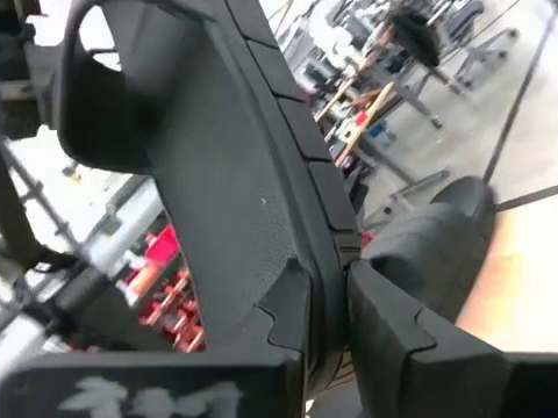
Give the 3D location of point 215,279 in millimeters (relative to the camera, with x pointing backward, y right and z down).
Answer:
(-173, -29, 32)

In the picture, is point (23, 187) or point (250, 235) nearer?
point (250, 235)

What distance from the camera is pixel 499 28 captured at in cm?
389.3

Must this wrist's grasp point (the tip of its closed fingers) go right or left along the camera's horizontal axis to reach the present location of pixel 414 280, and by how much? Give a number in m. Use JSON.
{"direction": "right", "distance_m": 0.084}

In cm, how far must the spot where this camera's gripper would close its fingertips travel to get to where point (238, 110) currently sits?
7.3

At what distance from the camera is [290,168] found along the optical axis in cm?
10.6

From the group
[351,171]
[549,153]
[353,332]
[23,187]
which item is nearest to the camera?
[353,332]

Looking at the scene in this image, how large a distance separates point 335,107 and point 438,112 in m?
1.11

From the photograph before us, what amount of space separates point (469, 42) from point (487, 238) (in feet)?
14.46

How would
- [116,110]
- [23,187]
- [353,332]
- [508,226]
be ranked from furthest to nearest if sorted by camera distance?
[23,187], [508,226], [116,110], [353,332]

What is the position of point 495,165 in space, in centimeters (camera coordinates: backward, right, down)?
(-236.5, 139.0, -28.0)

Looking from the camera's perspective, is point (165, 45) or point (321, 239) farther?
point (165, 45)

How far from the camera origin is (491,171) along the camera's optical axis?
93.33 inches

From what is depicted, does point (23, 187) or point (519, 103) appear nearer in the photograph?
point (23, 187)

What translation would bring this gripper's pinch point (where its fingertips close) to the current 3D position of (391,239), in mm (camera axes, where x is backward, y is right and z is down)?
(-182, 74, 5)

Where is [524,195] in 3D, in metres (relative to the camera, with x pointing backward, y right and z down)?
(-1.934, 1.294, -0.071)

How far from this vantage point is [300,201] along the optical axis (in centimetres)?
10.3

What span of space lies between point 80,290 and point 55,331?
2.31 inches

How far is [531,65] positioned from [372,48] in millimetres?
1503

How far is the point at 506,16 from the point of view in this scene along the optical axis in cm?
398.5

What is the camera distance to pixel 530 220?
27.0 centimetres

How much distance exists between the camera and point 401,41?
3.81 meters

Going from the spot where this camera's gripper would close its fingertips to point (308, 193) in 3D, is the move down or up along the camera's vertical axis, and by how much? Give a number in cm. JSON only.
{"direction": "up", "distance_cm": 2.4}

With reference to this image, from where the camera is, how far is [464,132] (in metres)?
3.08

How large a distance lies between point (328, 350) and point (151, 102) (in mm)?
150

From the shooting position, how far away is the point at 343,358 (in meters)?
0.10
